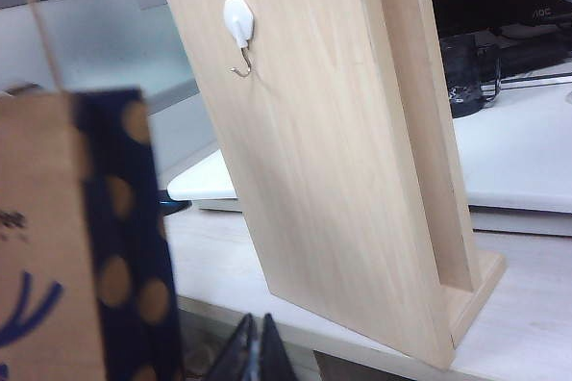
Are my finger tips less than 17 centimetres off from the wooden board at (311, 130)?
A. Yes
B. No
B
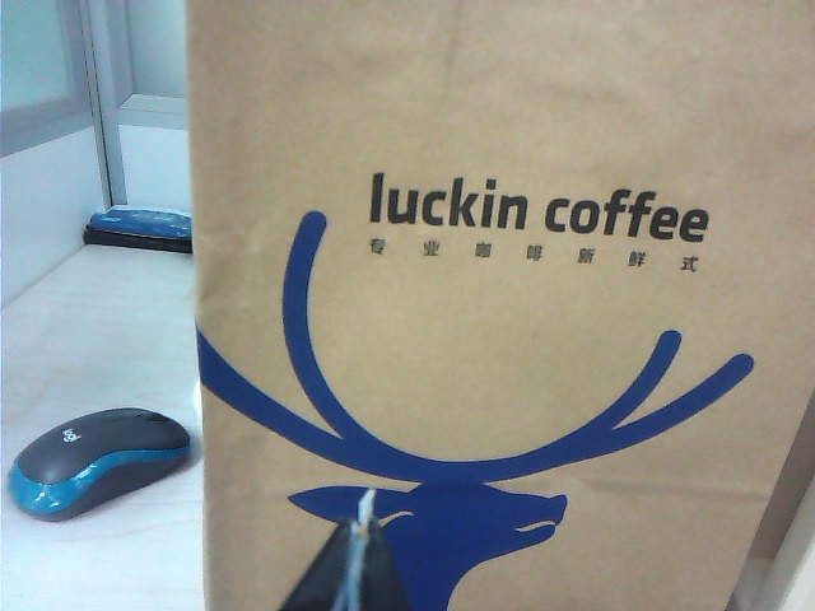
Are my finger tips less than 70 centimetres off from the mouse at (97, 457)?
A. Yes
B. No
A
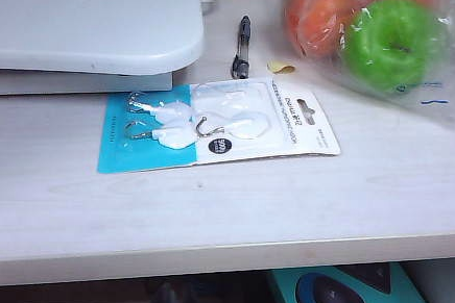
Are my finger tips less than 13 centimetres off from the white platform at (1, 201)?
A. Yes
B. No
B
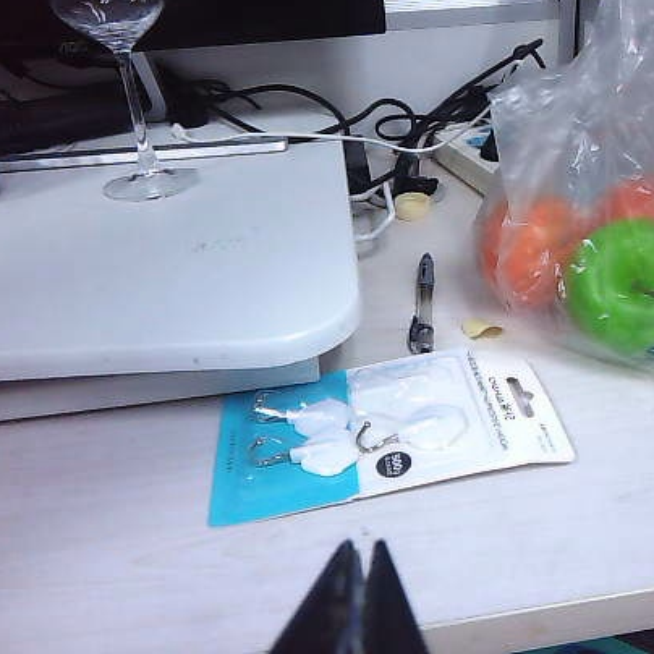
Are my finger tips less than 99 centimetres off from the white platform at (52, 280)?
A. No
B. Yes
B
